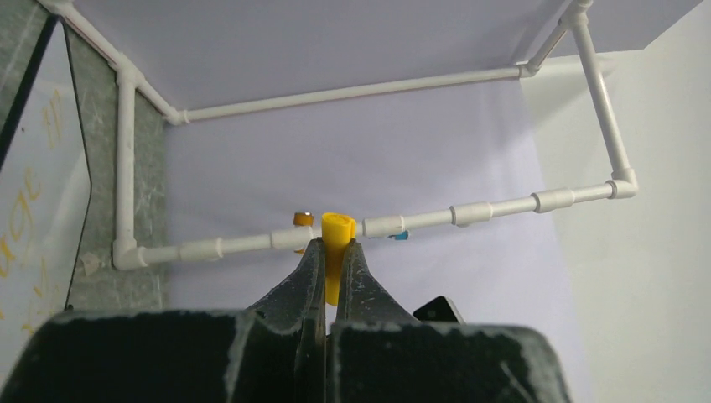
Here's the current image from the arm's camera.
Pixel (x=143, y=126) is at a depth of 748 millimetres.
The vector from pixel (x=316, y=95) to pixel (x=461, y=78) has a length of 360 millimetres.
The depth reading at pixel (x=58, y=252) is 377 millimetres.
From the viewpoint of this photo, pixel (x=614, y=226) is 874 millimetres away.
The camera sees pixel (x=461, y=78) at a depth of 891 millimetres.
